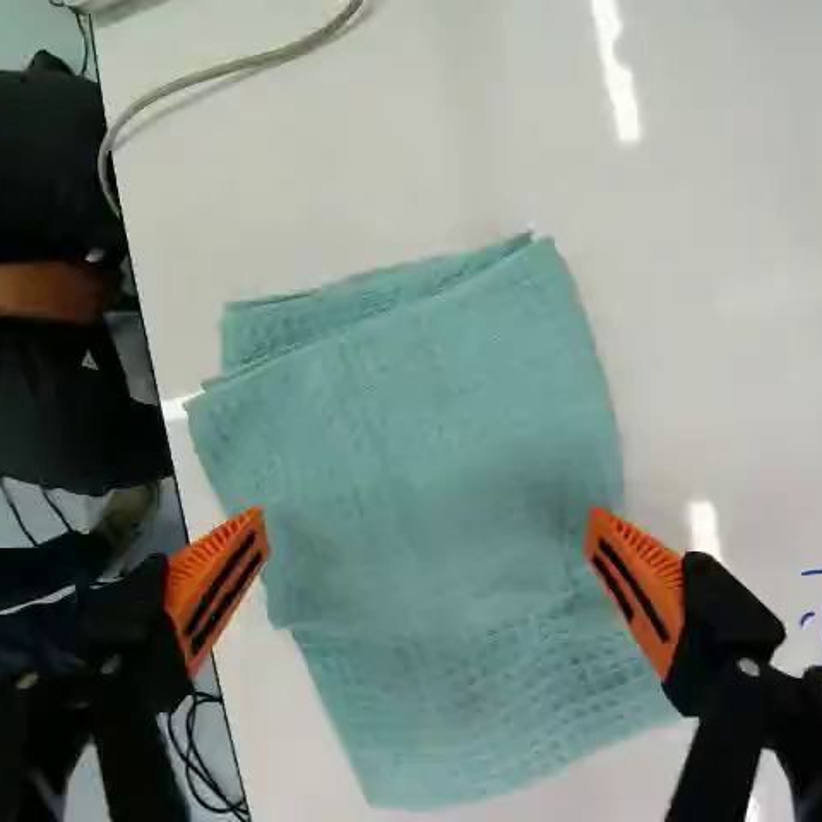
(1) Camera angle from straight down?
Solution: Approx. 8 degrees.
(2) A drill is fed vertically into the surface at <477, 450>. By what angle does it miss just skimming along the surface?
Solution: Approx. 87 degrees.
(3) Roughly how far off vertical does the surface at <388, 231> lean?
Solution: Approx. 90 degrees.
